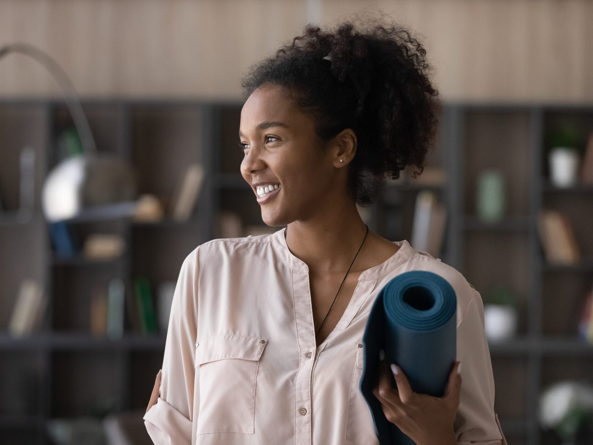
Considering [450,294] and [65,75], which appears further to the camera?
[65,75]

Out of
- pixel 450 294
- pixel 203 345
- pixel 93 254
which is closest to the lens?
pixel 450 294

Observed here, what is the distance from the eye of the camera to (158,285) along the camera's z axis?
4.43 metres

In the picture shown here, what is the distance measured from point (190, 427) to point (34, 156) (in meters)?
3.55

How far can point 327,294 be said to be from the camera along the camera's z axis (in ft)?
4.42

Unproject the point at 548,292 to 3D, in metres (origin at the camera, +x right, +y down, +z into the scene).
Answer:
(1.66, 0.46, 4.50)

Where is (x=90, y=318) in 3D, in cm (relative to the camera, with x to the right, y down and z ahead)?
(-135, 63, 444)

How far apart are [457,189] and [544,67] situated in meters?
1.09

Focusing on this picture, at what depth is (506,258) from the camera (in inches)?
177

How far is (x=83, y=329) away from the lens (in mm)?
4418

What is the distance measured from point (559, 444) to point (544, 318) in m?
0.81

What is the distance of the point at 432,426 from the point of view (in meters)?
1.05

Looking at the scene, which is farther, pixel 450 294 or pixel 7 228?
pixel 7 228

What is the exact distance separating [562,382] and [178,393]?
12.0 feet

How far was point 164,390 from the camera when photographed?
1.37 metres

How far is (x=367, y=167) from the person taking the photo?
140 centimetres

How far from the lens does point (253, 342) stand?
1.28 metres

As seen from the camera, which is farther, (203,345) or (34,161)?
(34,161)

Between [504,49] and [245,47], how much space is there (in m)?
1.73

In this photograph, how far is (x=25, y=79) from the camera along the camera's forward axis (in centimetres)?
447

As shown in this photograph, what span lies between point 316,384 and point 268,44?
3.67 meters

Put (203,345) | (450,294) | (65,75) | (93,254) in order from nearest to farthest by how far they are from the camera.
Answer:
(450,294)
(203,345)
(65,75)
(93,254)

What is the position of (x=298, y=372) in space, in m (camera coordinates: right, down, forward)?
(0.00, 0.27, 1.24)
